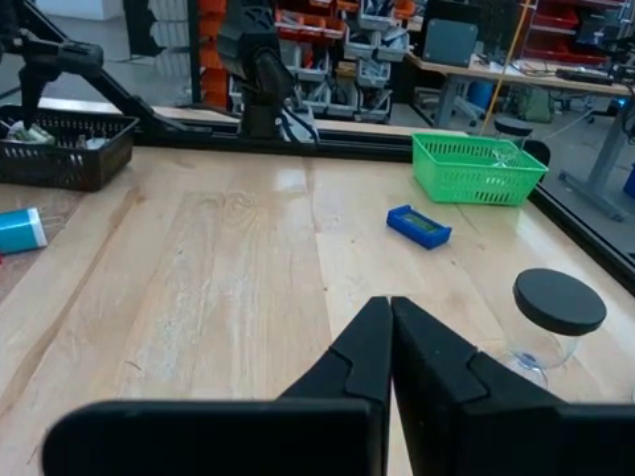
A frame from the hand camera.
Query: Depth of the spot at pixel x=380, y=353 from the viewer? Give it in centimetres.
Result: 7.2 centimetres
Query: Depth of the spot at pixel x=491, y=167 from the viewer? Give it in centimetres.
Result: 50.2 centimetres
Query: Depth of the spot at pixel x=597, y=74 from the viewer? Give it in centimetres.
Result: 223.9 centimetres
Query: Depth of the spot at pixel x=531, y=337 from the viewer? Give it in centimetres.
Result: 22.5 centimetres
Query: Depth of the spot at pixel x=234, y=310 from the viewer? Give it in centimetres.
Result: 33.5 centimetres
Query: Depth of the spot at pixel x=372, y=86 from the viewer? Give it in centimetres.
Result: 210.1 centimetres
